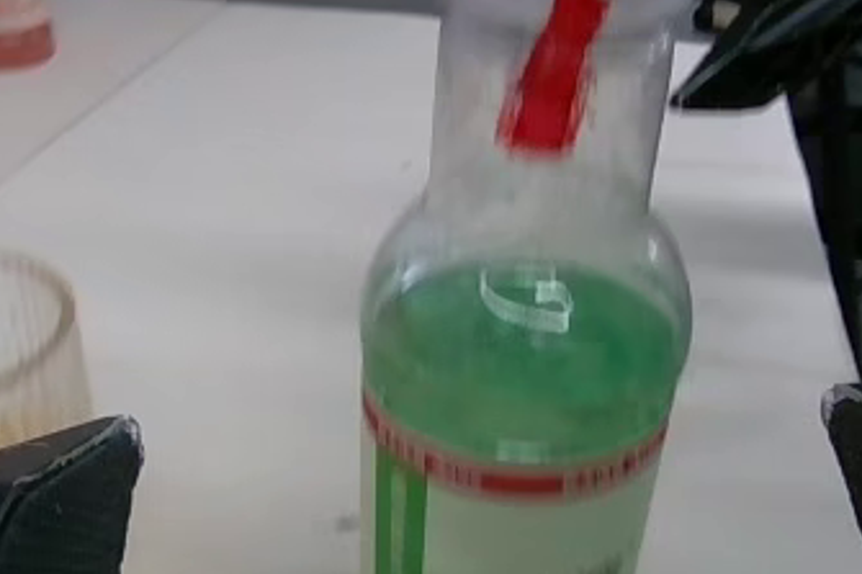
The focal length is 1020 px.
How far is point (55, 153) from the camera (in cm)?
51.2
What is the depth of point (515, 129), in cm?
15.9
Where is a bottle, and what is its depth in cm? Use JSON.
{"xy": [526, 302], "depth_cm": 17.0}
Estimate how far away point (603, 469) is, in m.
0.183
